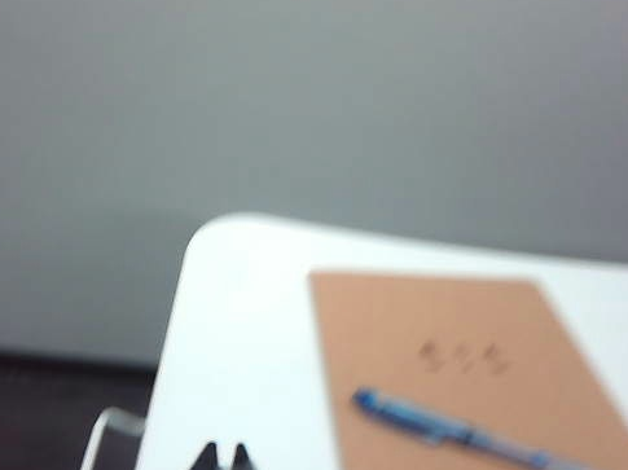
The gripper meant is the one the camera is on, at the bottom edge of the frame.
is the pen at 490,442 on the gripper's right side yes
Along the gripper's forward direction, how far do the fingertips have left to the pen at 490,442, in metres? 0.166
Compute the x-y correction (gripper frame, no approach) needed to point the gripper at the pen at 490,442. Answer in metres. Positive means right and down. (0.123, 0.181)
